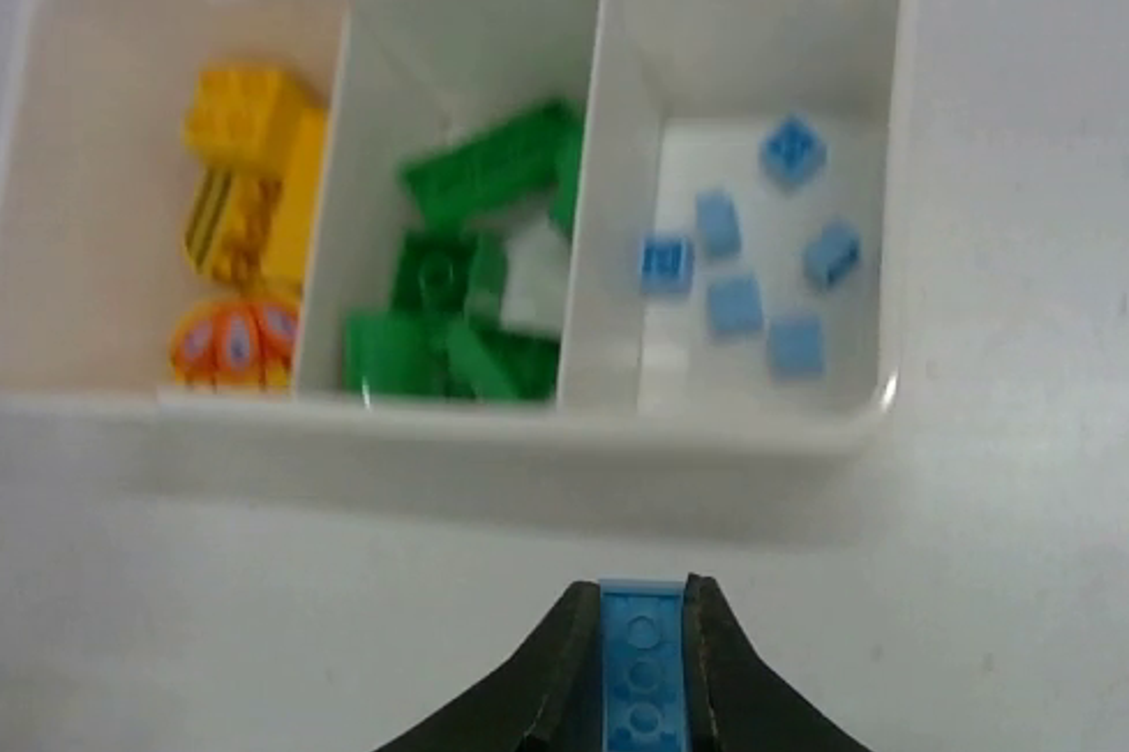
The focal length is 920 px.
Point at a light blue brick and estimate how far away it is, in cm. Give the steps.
Pixel: (716, 222)
Opposite edges: (711, 190), (724, 256)
Size in pixels = √((724 - 711)² + (256 - 190)²) = 67 px
Real size ≈ 2.1 cm
Distance from the camera = focal length × real size / size in pixels = 920 × 2.1 / 67 = 28.8 cm
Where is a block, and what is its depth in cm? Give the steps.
Pixel: (795, 153)
Opposite edges: (770, 177), (814, 133)
Size in pixels = √((814 - 770)² + (177 - 133)²) = 62 px
Real size ≈ 2.0 cm
Distance from the camera = focal length × real size / size in pixels = 920 × 2.0 / 62 = 29.7 cm
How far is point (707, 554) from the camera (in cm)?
30.1
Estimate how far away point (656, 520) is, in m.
0.31
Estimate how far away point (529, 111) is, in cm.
31.7
